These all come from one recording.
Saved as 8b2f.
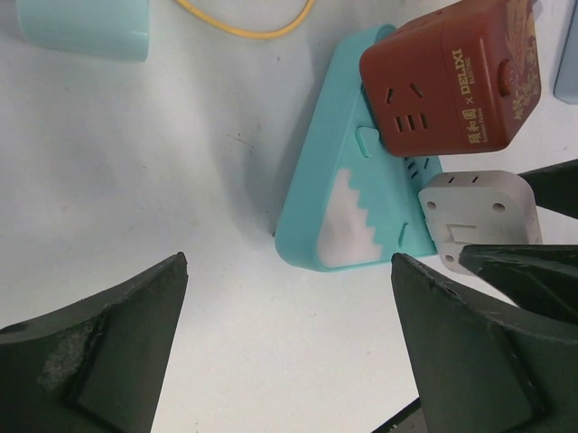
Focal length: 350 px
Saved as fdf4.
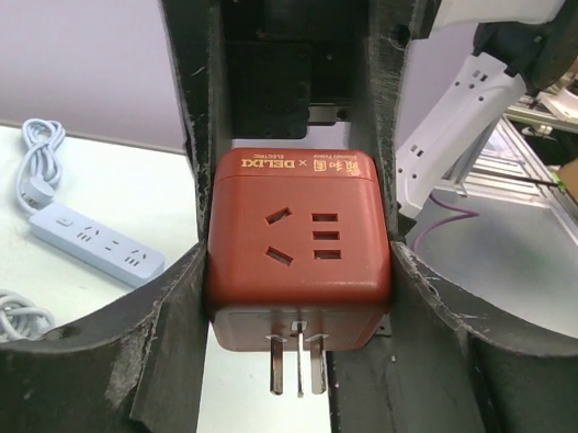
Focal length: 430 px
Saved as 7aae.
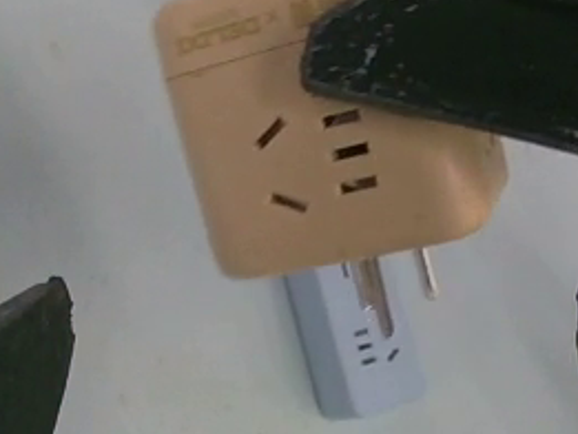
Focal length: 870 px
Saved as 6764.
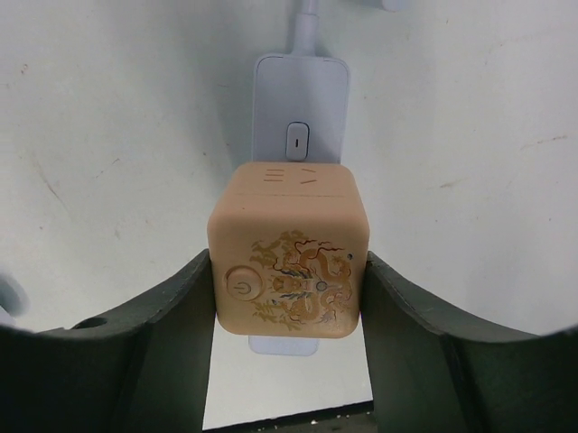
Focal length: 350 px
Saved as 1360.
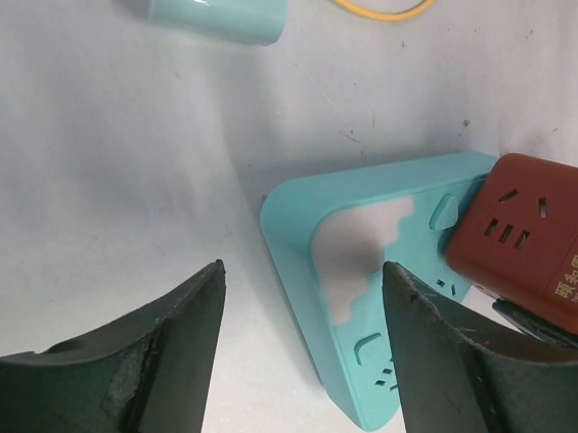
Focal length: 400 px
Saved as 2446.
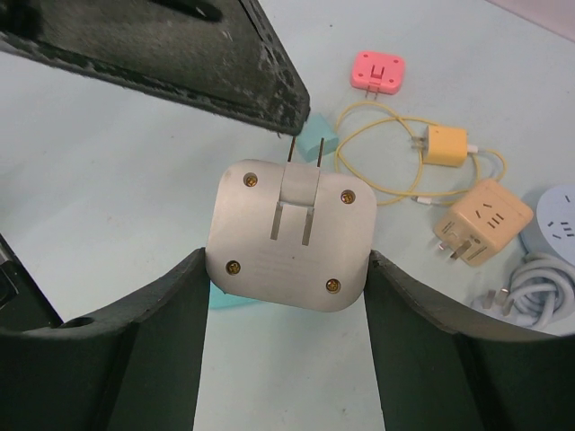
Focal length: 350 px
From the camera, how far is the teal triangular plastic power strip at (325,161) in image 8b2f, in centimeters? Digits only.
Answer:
17.2
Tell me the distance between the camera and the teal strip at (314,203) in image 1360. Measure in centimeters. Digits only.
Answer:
13.5
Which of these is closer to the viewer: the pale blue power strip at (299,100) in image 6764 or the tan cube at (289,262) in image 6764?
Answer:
tan cube
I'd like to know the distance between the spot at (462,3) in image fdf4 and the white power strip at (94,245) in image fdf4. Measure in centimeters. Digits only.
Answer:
46.6
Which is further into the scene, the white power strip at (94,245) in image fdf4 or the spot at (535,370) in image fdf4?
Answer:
white power strip at (94,245) in image fdf4
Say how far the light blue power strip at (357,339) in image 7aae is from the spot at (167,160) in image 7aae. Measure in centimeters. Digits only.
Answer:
11.5
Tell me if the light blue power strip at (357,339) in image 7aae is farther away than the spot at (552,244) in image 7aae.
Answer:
Nope
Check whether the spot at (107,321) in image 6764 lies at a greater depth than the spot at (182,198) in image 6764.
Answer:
Nope
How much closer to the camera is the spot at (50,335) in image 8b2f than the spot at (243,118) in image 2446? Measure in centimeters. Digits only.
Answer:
3.0
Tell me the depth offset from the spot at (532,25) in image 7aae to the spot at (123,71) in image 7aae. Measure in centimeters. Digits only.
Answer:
24.8
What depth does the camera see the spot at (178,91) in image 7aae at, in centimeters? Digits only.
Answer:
17.0
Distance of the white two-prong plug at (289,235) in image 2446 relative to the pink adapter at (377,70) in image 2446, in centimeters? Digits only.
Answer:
38.7
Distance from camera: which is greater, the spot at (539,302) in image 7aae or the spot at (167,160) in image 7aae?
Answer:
spot at (539,302) in image 7aae
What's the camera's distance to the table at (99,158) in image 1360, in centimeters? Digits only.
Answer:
14.6
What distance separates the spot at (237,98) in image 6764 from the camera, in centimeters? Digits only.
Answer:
18.2
